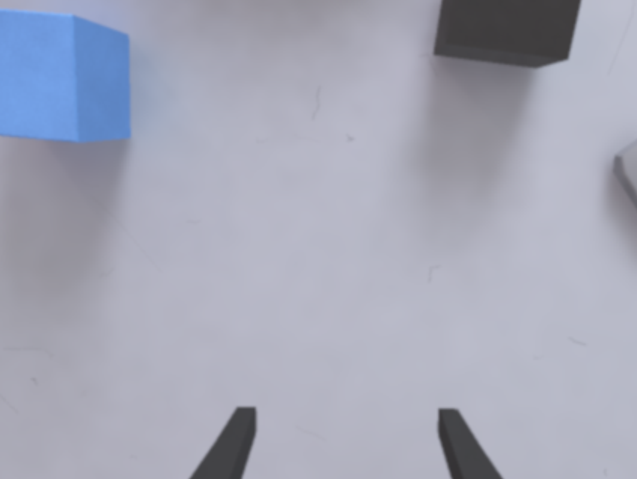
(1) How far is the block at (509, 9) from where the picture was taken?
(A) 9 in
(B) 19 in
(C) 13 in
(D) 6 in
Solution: (D)
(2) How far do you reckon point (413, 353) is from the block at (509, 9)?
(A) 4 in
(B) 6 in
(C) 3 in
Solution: (B)
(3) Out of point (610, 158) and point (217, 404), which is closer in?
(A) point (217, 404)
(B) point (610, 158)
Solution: (B)
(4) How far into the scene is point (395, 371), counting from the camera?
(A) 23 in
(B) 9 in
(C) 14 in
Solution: (B)
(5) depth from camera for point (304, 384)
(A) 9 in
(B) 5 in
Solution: (A)
